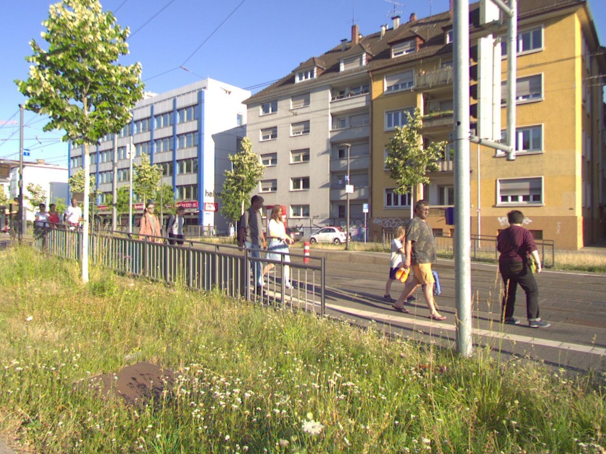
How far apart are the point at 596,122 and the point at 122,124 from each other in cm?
3939

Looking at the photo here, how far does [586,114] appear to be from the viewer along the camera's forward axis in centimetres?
3418

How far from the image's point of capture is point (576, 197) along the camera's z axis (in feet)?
96.8

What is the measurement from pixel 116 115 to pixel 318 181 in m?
35.6

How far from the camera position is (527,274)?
6.37 m

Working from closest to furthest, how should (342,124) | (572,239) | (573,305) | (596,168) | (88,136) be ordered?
(88,136)
(573,305)
(572,239)
(596,168)
(342,124)

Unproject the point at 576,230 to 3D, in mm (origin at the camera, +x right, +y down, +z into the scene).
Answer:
(16669, 170, 29382)

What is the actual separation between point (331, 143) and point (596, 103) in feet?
69.6

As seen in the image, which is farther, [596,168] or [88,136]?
[596,168]

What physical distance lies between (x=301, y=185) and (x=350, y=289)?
3562 cm

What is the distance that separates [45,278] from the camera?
8212mm

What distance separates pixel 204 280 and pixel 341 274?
6.00 meters

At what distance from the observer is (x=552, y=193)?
30185mm

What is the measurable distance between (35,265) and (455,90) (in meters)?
10.1

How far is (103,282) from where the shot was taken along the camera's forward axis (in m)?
7.64

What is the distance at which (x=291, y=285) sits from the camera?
883cm

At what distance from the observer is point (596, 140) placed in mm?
36656

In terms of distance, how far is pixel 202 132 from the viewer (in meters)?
53.5

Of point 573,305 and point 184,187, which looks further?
point 184,187

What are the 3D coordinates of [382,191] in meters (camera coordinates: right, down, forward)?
(6.84, -3.07, 39.67)

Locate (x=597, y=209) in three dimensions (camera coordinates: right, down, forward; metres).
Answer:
(22.32, -1.39, 36.65)

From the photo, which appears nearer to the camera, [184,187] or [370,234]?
[370,234]

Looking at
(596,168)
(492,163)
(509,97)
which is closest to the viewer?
(509,97)
